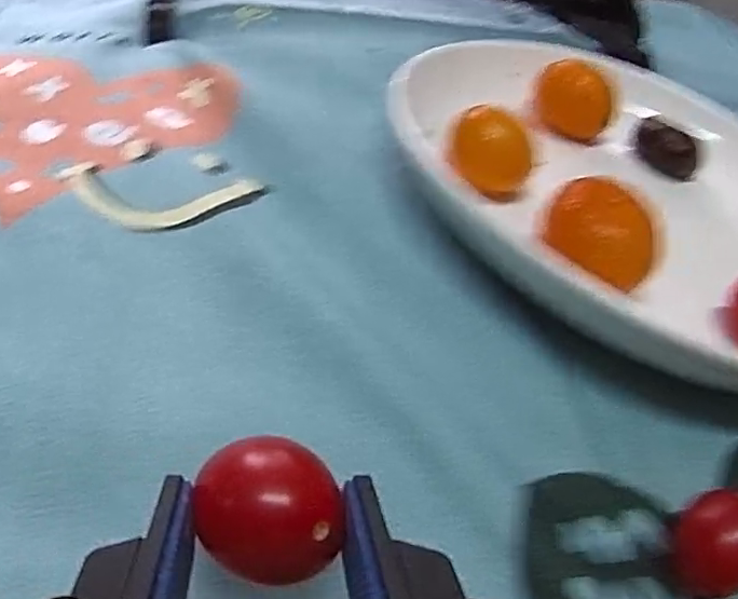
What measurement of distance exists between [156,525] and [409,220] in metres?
0.175

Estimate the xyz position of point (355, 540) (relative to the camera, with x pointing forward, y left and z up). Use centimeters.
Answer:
(10.2, 0.1, -3.9)

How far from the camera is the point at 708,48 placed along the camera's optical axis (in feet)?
1.835

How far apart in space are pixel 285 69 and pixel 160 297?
0.596ft

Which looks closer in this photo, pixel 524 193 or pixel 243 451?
pixel 243 451

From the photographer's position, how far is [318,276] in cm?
22.1

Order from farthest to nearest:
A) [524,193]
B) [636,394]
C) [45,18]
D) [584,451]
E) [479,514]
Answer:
[45,18], [524,193], [636,394], [584,451], [479,514]

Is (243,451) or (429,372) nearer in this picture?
(243,451)

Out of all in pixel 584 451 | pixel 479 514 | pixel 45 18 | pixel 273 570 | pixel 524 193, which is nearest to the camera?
pixel 273 570

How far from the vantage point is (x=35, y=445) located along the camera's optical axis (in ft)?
0.500

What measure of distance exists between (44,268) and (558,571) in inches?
7.04

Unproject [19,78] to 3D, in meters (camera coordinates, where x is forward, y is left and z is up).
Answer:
(0.279, 0.166, 0.111)

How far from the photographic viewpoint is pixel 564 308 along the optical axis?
20.1 cm

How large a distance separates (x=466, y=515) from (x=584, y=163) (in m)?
0.213

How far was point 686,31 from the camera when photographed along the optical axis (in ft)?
1.934

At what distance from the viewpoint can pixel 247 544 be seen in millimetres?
107

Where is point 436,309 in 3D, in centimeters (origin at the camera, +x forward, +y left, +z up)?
(21.9, -2.2, -0.3)

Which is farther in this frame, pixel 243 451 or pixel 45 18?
pixel 45 18

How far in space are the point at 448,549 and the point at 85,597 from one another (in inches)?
3.87

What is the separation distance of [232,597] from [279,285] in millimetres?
105

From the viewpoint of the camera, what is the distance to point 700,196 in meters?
0.321

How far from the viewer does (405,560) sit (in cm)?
9.4

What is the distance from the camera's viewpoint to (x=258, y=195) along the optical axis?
0.249 meters
